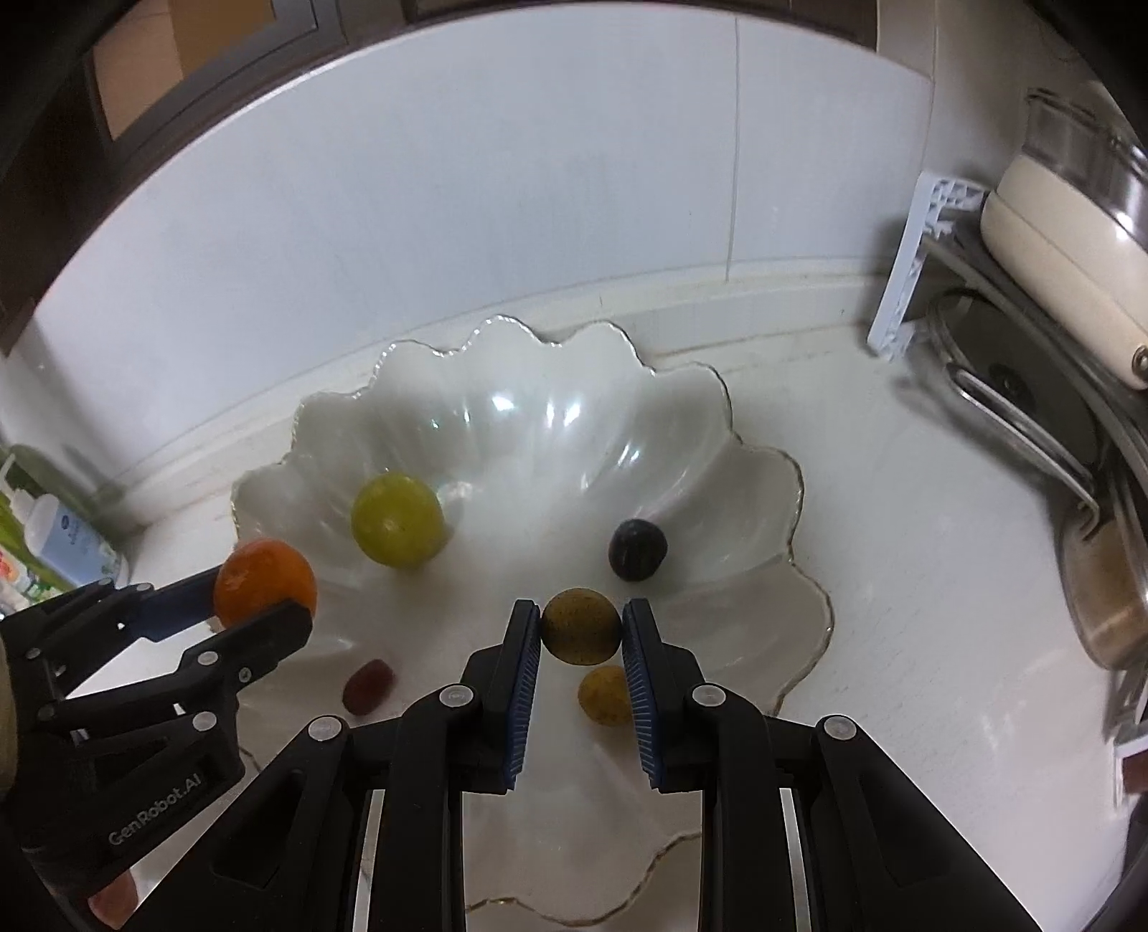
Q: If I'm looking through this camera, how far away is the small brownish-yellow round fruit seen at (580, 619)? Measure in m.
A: 0.115m
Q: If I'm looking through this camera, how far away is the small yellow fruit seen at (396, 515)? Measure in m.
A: 0.199m
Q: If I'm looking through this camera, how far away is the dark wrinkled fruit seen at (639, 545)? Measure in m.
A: 0.196m
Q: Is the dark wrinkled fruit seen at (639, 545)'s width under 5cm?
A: yes
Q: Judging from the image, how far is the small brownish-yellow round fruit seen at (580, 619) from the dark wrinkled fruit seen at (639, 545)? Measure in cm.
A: 8.5cm
